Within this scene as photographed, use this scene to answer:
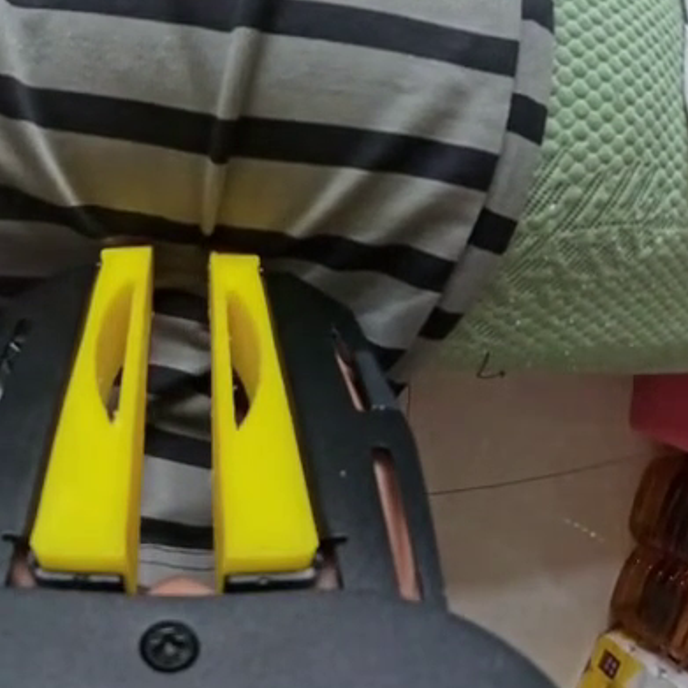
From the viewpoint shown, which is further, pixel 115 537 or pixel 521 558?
pixel 521 558

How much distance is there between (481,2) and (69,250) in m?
0.139

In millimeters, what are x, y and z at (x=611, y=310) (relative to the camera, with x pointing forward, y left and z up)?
(195, -112, 10)

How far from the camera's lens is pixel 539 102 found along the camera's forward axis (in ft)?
0.434

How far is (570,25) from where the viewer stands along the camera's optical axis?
0.454 feet

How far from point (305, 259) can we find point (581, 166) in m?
0.098

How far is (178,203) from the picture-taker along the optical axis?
0.395ft

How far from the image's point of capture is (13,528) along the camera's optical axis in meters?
0.055

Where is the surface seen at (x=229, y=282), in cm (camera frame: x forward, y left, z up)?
(10.3, 2.4, 1.3)

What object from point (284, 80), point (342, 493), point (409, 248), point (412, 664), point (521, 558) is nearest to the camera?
point (412, 664)

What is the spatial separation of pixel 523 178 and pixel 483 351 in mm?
69

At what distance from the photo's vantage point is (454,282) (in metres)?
0.154

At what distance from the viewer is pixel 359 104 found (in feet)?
0.390

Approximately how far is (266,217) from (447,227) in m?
0.052

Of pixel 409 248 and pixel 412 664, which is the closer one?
pixel 412 664

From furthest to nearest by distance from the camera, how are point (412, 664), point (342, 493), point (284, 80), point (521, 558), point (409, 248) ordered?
point (521, 558)
point (409, 248)
point (284, 80)
point (342, 493)
point (412, 664)

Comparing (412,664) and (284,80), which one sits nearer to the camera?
(412,664)

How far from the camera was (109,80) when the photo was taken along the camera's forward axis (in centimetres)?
10.0

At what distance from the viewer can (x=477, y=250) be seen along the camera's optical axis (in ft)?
0.487

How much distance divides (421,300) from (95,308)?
0.312ft

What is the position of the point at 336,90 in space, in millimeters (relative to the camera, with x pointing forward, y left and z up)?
(116, -1, 64)

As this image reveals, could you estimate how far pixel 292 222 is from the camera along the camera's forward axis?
13.2cm
